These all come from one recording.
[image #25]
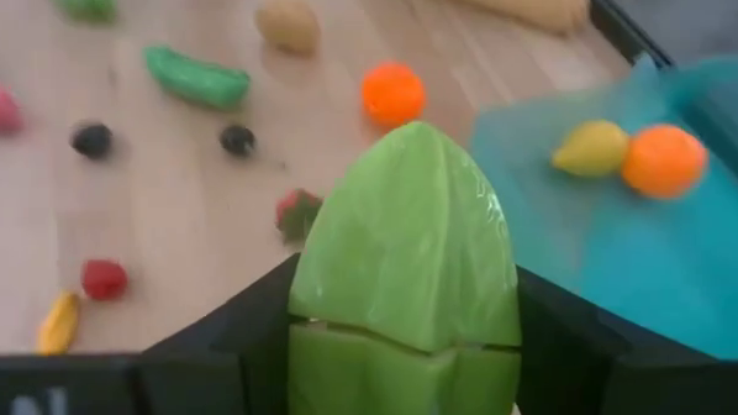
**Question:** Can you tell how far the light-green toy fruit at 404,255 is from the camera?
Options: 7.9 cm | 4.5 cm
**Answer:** 7.9 cm

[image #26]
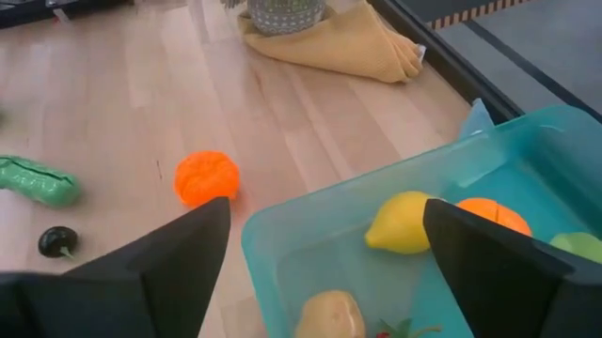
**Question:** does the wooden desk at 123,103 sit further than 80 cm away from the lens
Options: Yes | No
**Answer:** No

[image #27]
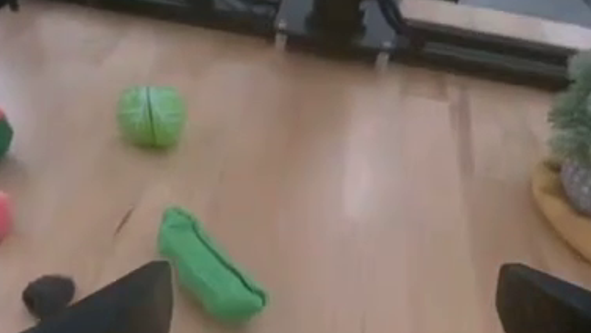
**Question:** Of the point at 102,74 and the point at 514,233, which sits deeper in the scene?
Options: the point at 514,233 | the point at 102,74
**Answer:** the point at 102,74

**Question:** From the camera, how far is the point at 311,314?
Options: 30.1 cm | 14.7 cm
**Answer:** 30.1 cm

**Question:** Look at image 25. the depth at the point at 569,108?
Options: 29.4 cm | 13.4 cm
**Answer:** 29.4 cm

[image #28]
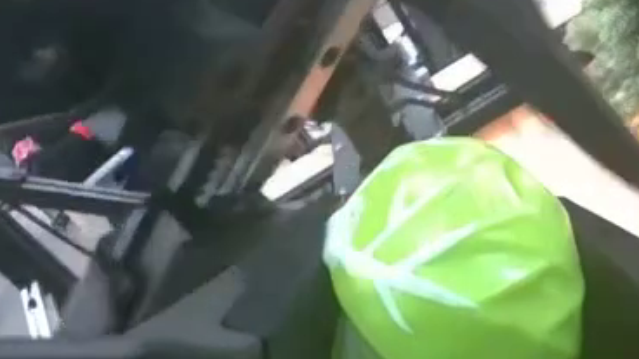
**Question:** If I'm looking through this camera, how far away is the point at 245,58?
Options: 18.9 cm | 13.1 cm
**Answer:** 13.1 cm

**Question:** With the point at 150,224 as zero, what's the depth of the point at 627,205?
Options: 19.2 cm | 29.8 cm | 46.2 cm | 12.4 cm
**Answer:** 19.2 cm

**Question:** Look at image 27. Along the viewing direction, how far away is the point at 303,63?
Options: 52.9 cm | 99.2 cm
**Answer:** 52.9 cm

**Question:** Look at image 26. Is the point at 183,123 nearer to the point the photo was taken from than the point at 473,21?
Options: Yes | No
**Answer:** Yes

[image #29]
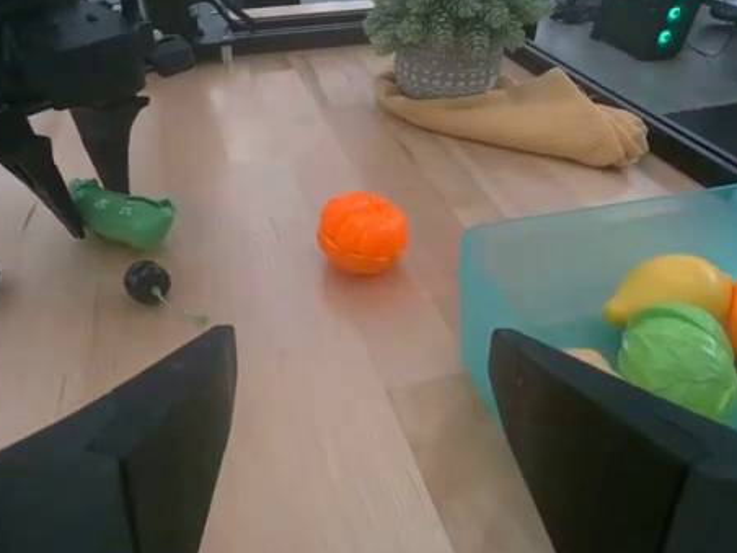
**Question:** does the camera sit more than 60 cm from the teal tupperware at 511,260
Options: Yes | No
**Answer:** No

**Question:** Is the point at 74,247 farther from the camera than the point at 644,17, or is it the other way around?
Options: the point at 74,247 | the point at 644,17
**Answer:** the point at 644,17

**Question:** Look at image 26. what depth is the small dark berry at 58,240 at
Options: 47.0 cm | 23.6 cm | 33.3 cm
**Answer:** 23.6 cm

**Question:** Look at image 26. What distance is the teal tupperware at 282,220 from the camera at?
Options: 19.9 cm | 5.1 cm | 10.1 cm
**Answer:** 19.9 cm

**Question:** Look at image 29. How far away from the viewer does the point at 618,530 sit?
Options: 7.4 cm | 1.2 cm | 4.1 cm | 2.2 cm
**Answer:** 7.4 cm

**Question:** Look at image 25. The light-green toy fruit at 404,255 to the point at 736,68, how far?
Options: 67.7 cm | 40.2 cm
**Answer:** 40.2 cm

